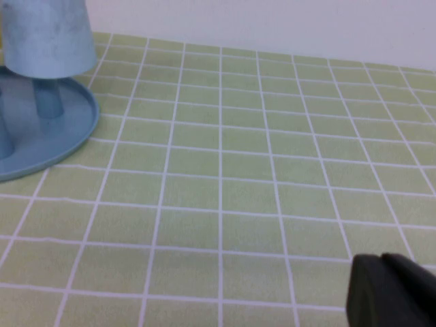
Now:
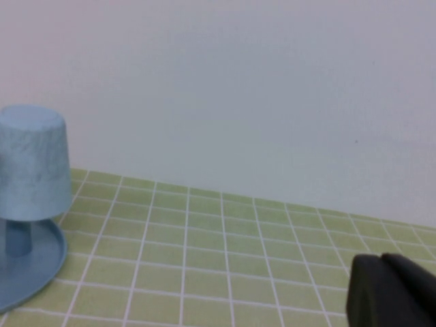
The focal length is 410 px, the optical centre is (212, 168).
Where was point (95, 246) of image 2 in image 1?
[128, 108]
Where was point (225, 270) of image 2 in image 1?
[263, 127]
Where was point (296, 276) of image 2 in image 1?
[340, 130]
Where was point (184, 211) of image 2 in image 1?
[217, 72]
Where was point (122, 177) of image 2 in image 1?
[148, 39]
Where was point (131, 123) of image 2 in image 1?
out of view
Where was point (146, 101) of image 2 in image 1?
out of view
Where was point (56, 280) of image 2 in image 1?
[92, 139]
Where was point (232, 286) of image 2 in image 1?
[272, 142]
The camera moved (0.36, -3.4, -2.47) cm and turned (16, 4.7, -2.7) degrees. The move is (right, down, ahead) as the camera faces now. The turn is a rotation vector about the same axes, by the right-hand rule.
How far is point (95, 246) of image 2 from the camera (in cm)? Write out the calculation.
In image 1: (128, 108)
Lens distortion: small
Without the rotation = (128, 108) rotated by (-16, -4.7, 2.7) degrees = (93, 218)
Shift in y = 218 − 246 = -28 px
Pixels from centre = 218 − 168 = 50 px
Depth = (focal length × move down − pixels from centre × move ahead) / shift = (410 × (-3.4) − 50 × (-2.47)) / (-28) = (-1394 − (-123.5)) / (-28) = -1270.5 / (-28) = 45.4 cm
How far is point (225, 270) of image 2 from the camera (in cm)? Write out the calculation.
In image 1: (263, 127)
Lens distortion: small
Without the rotation = (263, 127) rotated by (-16, -4.7, 2.7) degrees = (228, 244)
Shift in y = 244 − 270 = -26 px
Pixels from centre = 244 − 168 = 76 px
Depth = (focal length × move down − pixels from centre × move ahead) / shift = (410 × (-3.4) − 76 × (-2.47)) / (-26) = (-1394 − (-187.72)) / (-26) = -1206.28 / (-26) = 46.4 cm
